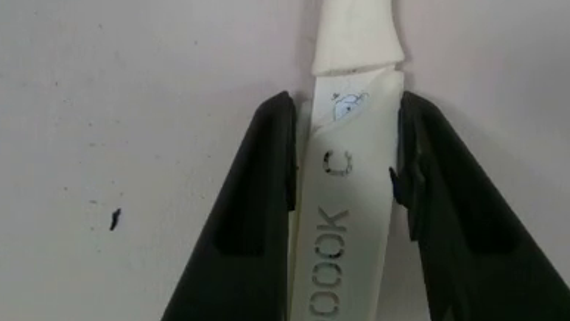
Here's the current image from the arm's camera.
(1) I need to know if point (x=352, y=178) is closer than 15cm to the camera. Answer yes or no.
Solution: yes
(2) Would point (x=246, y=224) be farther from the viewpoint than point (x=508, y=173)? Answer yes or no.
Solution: no
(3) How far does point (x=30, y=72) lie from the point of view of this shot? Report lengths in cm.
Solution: Around 12.5cm.
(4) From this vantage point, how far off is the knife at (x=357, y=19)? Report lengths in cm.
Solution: It's 10.7cm away.
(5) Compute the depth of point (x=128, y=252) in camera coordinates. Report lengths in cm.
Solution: I'd say 12.6cm.
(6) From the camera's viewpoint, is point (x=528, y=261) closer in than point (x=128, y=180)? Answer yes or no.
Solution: yes
